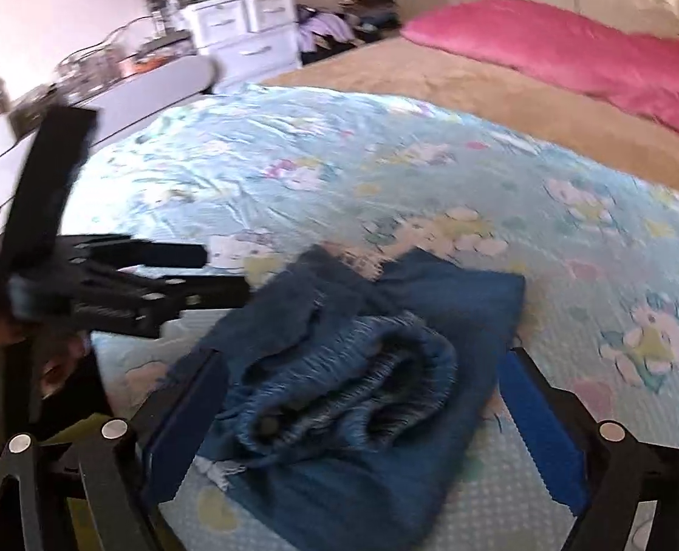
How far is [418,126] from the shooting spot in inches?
22.18

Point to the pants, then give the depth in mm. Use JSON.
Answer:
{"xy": [349, 500], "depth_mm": 181}

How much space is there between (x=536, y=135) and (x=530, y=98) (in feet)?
0.71

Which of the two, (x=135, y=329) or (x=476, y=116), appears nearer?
(x=135, y=329)

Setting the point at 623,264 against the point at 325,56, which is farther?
the point at 325,56

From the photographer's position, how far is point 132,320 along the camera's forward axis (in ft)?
0.50

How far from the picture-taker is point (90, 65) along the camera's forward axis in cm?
125.4

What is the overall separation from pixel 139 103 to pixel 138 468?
1.64 meters

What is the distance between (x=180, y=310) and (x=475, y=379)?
17.7cm

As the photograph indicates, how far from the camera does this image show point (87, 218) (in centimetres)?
52.5

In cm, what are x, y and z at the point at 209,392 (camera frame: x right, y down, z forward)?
(-3.6, 3.3, 9.7)

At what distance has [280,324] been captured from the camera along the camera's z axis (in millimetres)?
255

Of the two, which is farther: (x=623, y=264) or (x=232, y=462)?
(x=623, y=264)

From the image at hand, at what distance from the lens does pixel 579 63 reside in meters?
0.62

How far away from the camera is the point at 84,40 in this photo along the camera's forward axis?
120.1cm

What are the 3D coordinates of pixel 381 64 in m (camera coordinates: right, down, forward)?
(0.115, -0.604, 0.949)

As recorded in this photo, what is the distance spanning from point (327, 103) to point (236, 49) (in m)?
1.16

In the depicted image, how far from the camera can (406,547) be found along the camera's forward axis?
154 millimetres
